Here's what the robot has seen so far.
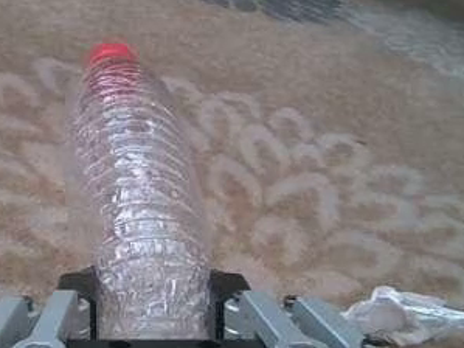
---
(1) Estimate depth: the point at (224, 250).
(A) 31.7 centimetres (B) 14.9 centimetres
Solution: A
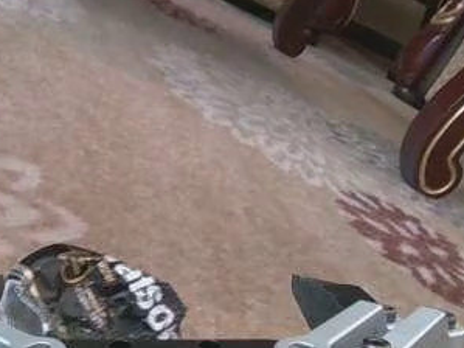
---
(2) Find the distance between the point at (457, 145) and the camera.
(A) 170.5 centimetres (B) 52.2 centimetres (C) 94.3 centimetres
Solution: C
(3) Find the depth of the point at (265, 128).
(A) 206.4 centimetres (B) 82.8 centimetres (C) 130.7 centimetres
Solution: B
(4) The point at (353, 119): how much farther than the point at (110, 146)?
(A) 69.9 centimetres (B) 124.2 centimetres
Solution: A
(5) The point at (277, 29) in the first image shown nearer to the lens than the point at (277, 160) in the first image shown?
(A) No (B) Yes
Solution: A
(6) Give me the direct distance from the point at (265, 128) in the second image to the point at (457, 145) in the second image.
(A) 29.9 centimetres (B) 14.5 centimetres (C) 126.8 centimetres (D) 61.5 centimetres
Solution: A
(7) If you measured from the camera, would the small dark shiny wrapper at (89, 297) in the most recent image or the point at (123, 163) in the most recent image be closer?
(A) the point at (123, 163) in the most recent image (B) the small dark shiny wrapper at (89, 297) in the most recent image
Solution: B
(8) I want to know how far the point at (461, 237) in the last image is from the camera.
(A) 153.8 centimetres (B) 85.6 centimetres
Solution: B
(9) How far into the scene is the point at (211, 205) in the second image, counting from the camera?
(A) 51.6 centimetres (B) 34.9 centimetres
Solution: A
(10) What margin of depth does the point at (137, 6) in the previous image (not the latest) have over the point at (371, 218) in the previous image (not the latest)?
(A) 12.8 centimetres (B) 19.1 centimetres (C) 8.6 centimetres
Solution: B
